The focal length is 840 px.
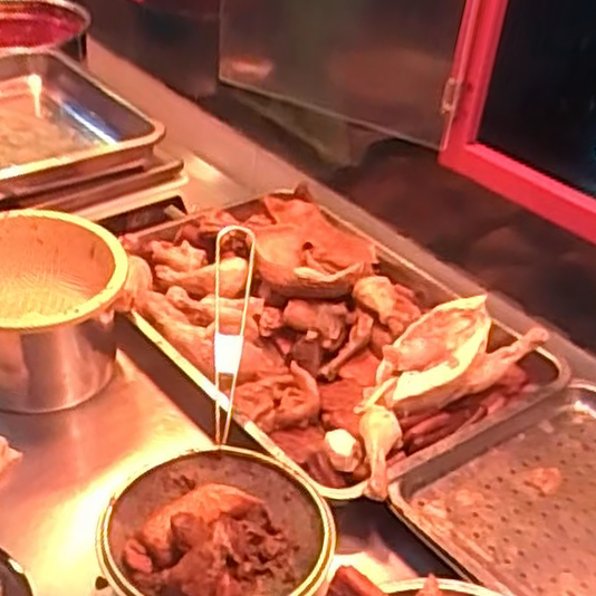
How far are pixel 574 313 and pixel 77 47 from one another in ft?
2.955

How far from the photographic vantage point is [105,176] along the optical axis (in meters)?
1.060

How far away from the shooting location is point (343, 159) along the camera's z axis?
1.409 meters

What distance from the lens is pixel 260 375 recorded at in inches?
34.02

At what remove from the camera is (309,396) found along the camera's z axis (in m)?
0.834

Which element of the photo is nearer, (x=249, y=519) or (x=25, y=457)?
(x=249, y=519)

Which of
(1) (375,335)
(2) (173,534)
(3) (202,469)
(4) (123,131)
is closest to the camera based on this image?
(2) (173,534)

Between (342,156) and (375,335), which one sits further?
(342,156)

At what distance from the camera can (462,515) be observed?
0.730 metres

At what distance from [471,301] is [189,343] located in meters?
0.295

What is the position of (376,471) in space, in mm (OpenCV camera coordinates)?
(68, 151, 719)

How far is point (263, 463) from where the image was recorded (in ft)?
2.339

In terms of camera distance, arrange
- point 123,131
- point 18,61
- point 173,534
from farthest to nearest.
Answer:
point 18,61
point 123,131
point 173,534

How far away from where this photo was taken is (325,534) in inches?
25.85

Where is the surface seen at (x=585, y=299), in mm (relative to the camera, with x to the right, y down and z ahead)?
(340, 5, 1021)

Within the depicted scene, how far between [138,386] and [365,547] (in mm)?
299

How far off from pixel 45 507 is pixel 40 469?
47 millimetres

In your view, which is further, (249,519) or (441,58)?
(441,58)

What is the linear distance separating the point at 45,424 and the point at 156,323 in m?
0.159

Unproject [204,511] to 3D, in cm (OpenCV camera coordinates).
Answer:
(-7.6, 17.3, 66.3)

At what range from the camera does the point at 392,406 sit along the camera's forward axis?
0.799 metres

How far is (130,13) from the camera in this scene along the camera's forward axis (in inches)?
62.66

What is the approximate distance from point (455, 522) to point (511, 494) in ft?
0.227
